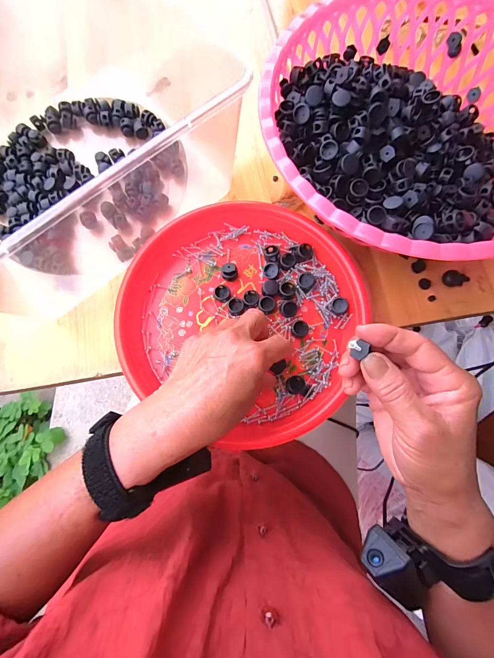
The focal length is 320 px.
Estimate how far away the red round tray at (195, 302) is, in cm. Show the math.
Edges: (113, 324), (369, 322)
Physical size ≈ 25.6 cm
Size in the image = √((369 − 113)² + (324 − 322)²) = 256 px
Depth = focal length × physical size / size in the image = 320 × 25.6 / 256 = 32.0 cm
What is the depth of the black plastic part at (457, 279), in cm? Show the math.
Edges: (441, 278), (470, 278)
Physical size ≈ 3.1 cm
Size in the image = 470 − 441 = 29 px
Depth = focal length × physical size / size in the image = 320 × 3.1 / 29 = 34.2 cm
